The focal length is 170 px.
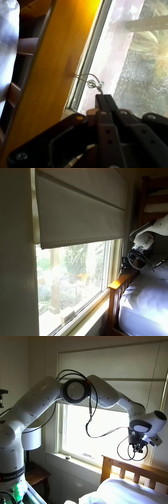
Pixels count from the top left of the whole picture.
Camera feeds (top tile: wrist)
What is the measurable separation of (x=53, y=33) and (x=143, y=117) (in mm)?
144

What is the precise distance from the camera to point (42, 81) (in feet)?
0.695

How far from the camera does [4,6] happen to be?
0.280 metres

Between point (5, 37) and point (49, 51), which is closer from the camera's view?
point (49, 51)

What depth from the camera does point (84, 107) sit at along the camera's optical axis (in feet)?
1.650

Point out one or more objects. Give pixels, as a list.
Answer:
- thin cord (99, 89)

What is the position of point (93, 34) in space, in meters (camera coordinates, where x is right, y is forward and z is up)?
(0.027, 0.509, 0.146)

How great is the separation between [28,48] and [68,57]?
0.427 ft

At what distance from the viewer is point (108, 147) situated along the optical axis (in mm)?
85

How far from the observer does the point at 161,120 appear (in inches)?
4.69

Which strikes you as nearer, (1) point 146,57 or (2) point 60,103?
(2) point 60,103

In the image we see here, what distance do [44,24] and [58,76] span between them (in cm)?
6.6

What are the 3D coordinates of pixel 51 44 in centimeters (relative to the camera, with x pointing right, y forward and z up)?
(-4.1, 21.0, 4.9)

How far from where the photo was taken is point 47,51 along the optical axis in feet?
0.684

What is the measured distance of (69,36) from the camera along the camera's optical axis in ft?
0.729

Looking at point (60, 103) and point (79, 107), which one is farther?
point (79, 107)

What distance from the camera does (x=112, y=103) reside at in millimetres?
148

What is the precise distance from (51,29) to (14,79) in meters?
0.189
